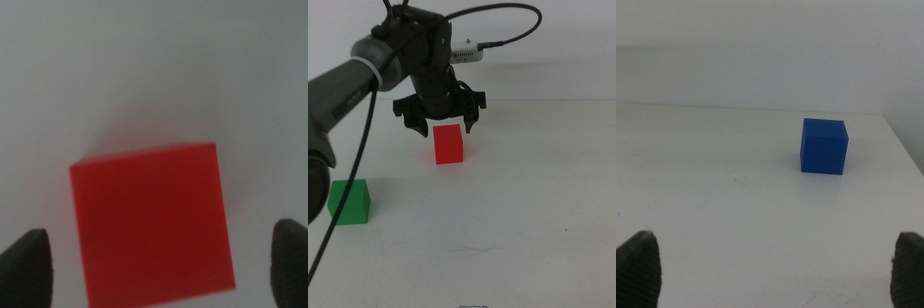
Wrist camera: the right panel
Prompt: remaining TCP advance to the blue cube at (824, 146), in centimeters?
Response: approximately 32.7 centimeters

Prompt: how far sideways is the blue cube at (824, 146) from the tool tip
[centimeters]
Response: right by 7.1 centimeters

